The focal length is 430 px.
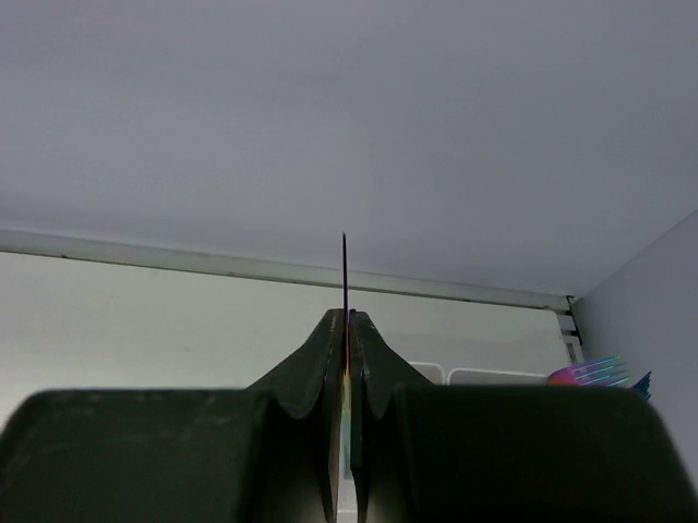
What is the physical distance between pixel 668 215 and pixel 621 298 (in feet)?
0.39

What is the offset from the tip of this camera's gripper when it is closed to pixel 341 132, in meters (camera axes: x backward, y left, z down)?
(-0.216, 0.003, -0.129)

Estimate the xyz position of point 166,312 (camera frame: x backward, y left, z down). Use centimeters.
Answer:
(-45.1, 18.8, 5.5)

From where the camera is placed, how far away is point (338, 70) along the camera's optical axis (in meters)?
0.32

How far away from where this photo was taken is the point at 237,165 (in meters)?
0.40

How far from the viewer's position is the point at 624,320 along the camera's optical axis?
1.659 ft

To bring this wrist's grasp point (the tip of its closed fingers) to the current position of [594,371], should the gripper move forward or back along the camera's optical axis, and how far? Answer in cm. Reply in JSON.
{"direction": "forward", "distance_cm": 17.1}

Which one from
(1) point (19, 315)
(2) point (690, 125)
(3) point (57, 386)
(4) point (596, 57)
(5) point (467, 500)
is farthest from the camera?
(1) point (19, 315)

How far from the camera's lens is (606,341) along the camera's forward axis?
52.7 cm

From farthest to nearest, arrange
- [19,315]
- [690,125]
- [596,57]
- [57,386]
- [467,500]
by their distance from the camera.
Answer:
[19,315] → [57,386] → [690,125] → [596,57] → [467,500]

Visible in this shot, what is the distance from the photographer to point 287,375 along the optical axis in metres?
0.09

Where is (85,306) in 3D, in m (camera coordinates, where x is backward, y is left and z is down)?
(-0.438, 0.267, 0.048)

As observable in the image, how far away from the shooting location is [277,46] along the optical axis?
0.996 ft

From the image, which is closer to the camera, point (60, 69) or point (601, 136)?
point (60, 69)

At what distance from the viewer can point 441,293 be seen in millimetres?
541

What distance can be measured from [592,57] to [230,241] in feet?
1.25

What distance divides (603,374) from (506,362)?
17.8cm

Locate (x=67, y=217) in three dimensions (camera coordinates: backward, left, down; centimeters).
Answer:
(-46.3, 30.3, -4.6)

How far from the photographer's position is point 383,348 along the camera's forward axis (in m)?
0.10

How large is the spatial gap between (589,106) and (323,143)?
0.22 metres

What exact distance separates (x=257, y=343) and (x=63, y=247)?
0.24m

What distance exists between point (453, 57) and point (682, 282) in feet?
1.14

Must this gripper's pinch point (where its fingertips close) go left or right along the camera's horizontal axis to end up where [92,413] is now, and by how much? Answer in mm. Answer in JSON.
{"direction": "left", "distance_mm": 20}

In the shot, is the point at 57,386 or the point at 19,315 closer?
the point at 57,386

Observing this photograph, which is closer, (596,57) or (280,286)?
(596,57)

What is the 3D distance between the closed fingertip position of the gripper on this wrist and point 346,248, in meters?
0.34

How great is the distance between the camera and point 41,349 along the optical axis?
1.338 ft
